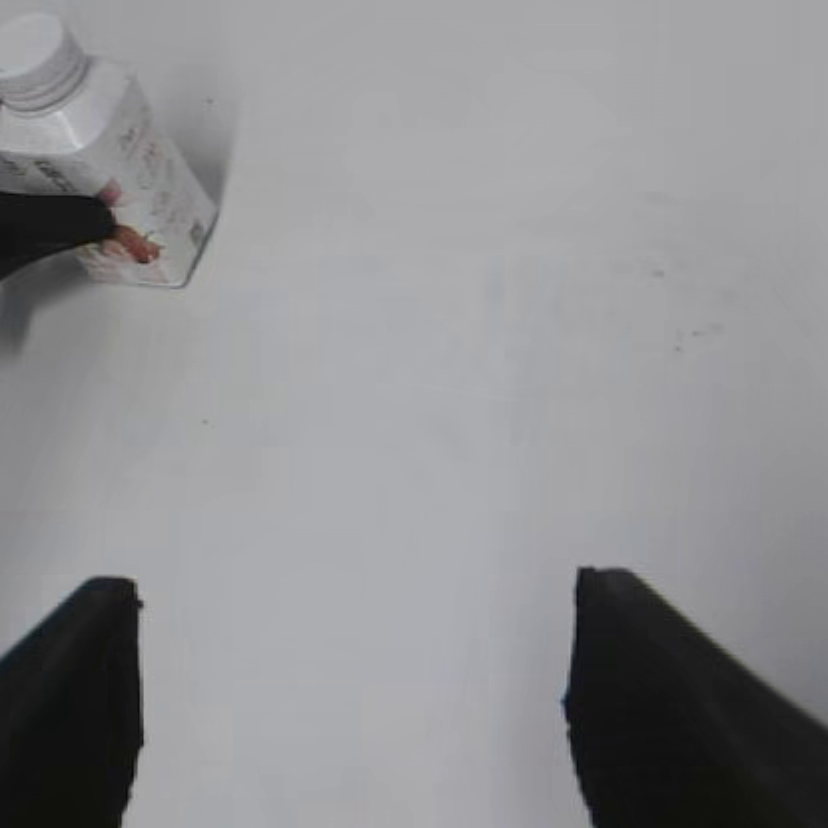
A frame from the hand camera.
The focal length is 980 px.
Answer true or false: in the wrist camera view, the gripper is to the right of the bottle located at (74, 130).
true

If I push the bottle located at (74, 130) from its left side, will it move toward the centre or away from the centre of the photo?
toward the centre

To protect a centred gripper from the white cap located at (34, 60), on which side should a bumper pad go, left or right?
left

